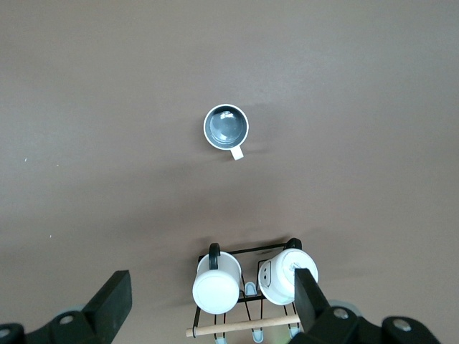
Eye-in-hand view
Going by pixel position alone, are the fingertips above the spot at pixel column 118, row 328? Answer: yes
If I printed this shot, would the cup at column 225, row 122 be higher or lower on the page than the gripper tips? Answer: higher
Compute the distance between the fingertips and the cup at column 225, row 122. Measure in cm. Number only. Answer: 43.4
